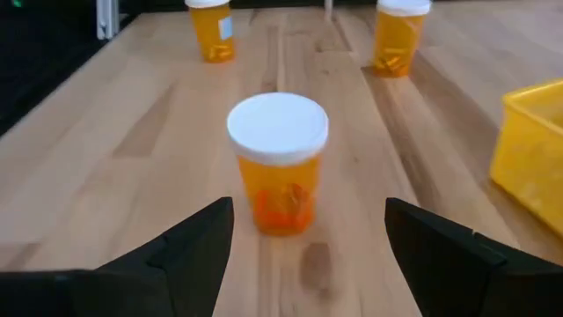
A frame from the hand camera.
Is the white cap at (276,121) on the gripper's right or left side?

left

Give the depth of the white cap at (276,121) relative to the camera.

12.5 cm

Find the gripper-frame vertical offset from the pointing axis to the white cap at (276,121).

up 2.7 cm

